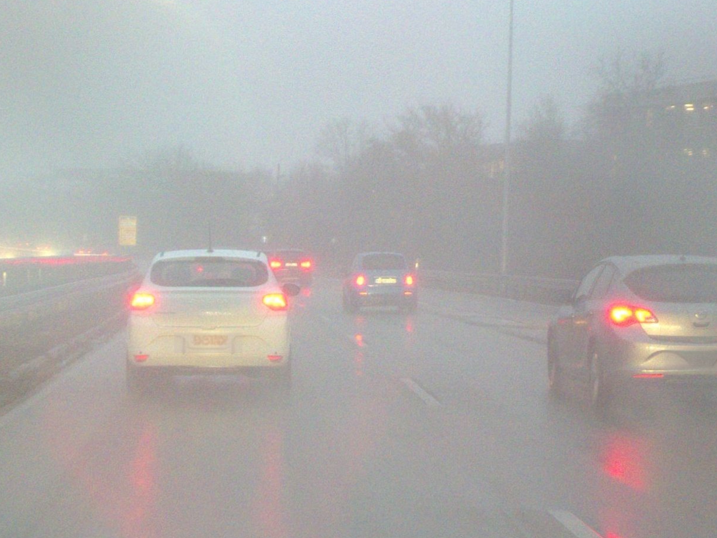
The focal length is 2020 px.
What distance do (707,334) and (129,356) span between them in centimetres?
561

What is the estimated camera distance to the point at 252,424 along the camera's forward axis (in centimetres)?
1968

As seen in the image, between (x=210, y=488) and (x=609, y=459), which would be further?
(x=210, y=488)

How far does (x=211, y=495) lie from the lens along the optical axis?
19.6 meters

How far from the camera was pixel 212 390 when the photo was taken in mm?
19817

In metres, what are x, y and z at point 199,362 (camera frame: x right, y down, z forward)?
(-1.55, 0.91, 19.65)

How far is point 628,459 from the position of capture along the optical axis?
1786 cm

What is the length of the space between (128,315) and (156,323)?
0.29 m

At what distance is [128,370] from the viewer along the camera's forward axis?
1967cm

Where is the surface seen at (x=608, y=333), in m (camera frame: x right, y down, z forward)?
(2.23, 0.57, 18.08)

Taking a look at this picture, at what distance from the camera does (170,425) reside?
64.6ft

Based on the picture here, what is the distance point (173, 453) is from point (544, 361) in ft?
13.1

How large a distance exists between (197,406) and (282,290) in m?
1.40

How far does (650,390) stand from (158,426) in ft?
16.0

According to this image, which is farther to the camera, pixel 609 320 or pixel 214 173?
pixel 214 173

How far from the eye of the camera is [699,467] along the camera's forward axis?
17.8 m

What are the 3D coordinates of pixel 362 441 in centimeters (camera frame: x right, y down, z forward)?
(3, 166, 1957)

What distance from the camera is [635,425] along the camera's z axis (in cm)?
1793

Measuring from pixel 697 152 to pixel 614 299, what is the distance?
1.48 metres

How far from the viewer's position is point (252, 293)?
19774mm

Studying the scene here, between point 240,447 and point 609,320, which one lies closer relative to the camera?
point 609,320
